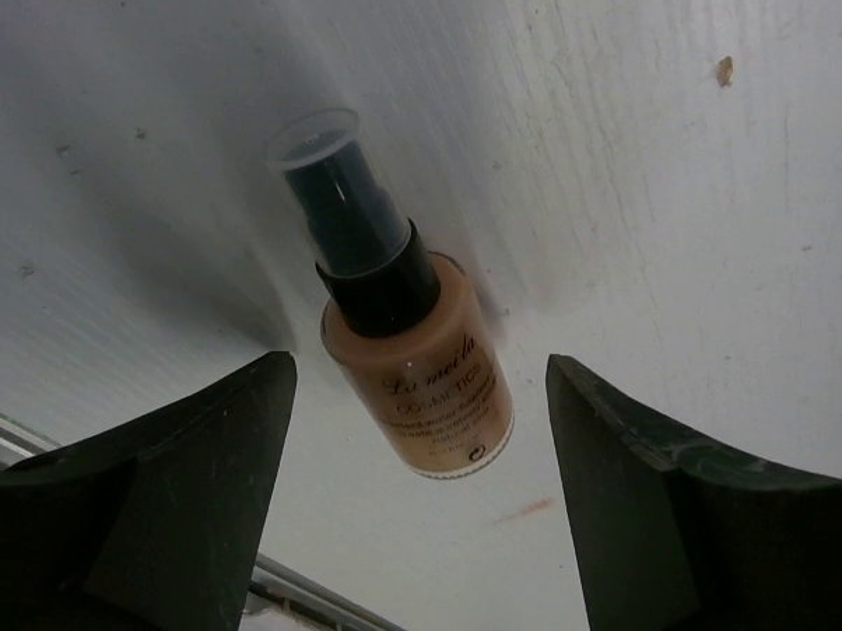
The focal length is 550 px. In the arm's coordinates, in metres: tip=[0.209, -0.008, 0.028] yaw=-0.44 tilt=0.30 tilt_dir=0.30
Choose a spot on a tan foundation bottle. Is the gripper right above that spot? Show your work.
Tan foundation bottle: pixel (416, 360)
Where the gripper would land: (417, 362)
Offset right in the picture ≈ -0.003 m
Offset up in the picture ≈ 0.026 m
Picture right, in the arm's axes = (cos(yaw), sin(yaw)) = (cos(-0.44), sin(-0.44)) = (0.905, -0.426)
Picture up, in the arm's axes = (-sin(yaw), cos(yaw)) = (0.426, 0.905)
Move = offset right × picture right + offset up × picture up = -0.003 × (0.905, -0.426) + 0.026 × (0.426, 0.905) = (0.008, 0.025) m
New position = tip + move = (0.209, -0.008) + (0.008, 0.025) = (0.217, 0.017) m
Length of the move = √(0.008² + 0.025²) = 0.026 m
Lined up (within 0.02 m)? 0.026 ≥ 0.02, so no
